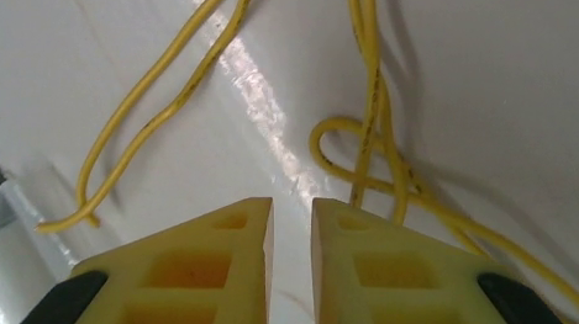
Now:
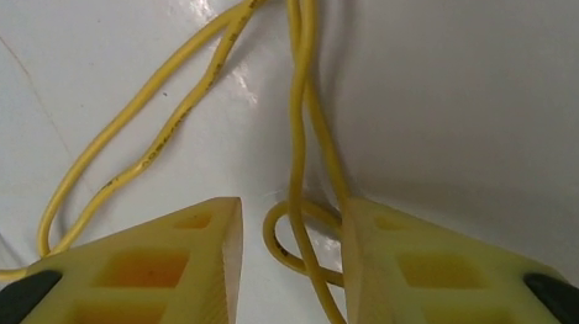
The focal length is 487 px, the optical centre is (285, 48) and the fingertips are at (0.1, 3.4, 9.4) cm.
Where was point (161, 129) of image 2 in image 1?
[194, 71]
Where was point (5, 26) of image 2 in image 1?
out of view
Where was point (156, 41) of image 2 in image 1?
out of view
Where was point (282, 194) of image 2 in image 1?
[321, 112]
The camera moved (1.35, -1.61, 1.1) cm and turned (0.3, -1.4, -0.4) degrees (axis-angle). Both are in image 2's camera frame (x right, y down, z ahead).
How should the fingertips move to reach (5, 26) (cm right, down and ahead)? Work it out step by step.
In image 1: out of view, so can't triangulate
Depth ≈ 11.9 cm
Right of the camera = (x - centre x) * depth / focal length = (5 - 285) * 11.9 / 487 = -6.8 cm
Down from the camera = (y - centre y) * depth / focal length = (26 - 48) * 11.9 / 487 = -0.5 cm
Offset = (right, down, depth) - fingertips = (-6.8, -0.5, 11.9) - (0.1, 3.4, 9.4) = (-6.9, -3.9, 2.5) cm
Between the fingers? no
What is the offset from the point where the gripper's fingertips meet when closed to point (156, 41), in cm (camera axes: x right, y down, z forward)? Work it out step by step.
In image 1: out of view, so can't triangulate
Depth ≈ 10.9 cm
Right of the camera = (x - centre x) * depth / focal length = (156 - 285) * 10.9 / 487 = -2.9 cm
Down from the camera = (y - centre y) * depth / focal length = (41 - 48) * 10.9 / 487 = -0.2 cm
Offset = (right, down, depth) - fingertips = (-2.9, -0.2, 10.9) - (0.1, 3.4, 9.4) = (-3.0, -3.6, 1.5) cm
Between the fingers? no
